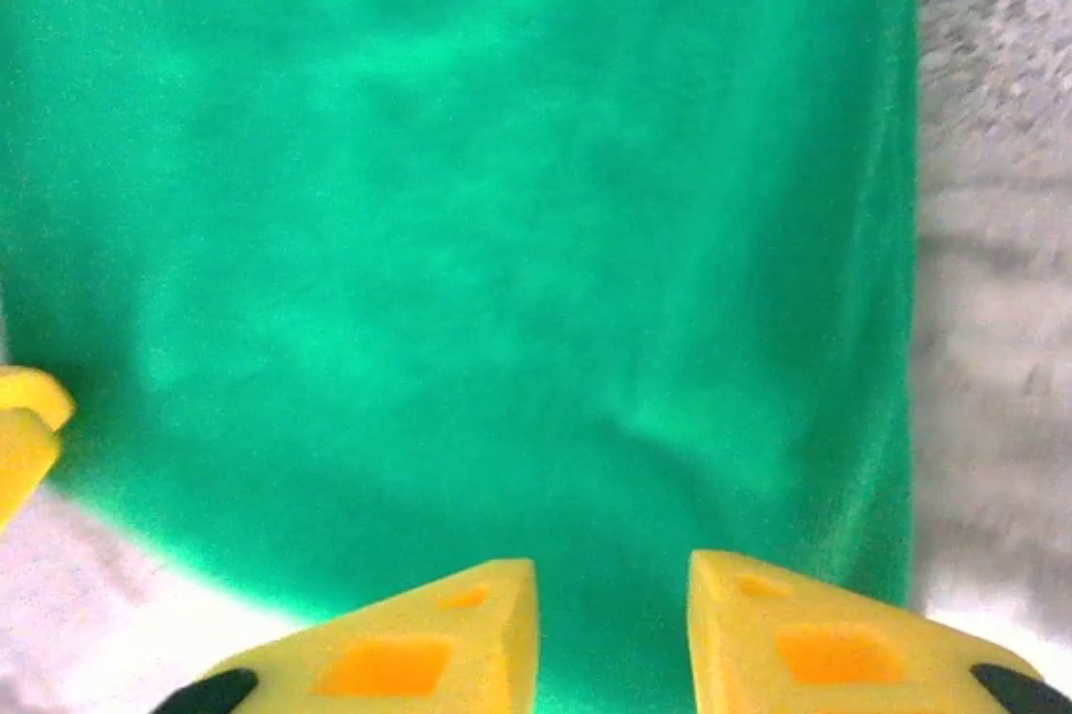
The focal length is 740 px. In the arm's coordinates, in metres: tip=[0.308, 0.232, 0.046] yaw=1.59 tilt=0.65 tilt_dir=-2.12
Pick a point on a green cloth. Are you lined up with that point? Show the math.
Green cloth: pixel (458, 198)
Going straight down, the gripper lands at: (713, 511)
Offset right in the picture ≈ -0.047 m
Offset up in the picture ≈ 0.052 m
Picture right, in the arm's axes = (cos(yaw), sin(yaw)) = (cos(1.59), sin(1.59)) = (-0.019, 1.000)
Picture up, in the arm's axes = (-sin(yaw), cos(yaw)) = (-1.000, -0.019)
Move = offset right × picture right + offset up × picture up = -0.047 × (-0.019, 1.000) + 0.052 × (-1.000, -0.019) = (-0.051, -0.048) m
Target = tip + move = (0.308, 0.232) + (-0.051, -0.048) = (0.257, 0.184) m
Length of the move = √((-0.051)² + (-0.048)²) = 0.070 m
Lined up (within 0.02 m)? 0.070 ≥ 0.02, so no
